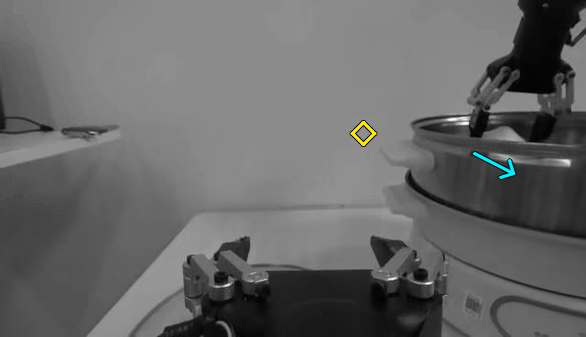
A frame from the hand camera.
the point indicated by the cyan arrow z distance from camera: 9.5 inches
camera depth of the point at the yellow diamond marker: 25.7 inches
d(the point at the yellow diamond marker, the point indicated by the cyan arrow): 16.5 inches
